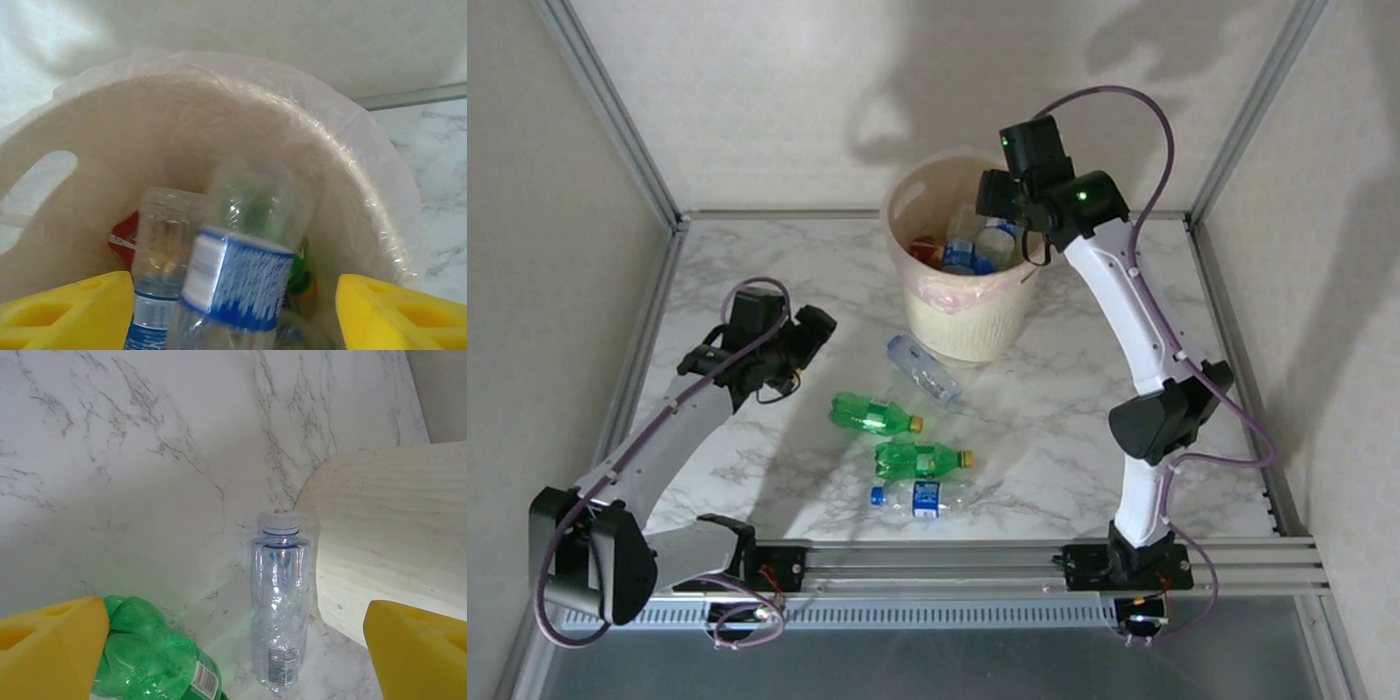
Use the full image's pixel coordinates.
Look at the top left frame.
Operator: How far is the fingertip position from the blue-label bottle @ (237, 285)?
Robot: Approximately 51 mm.
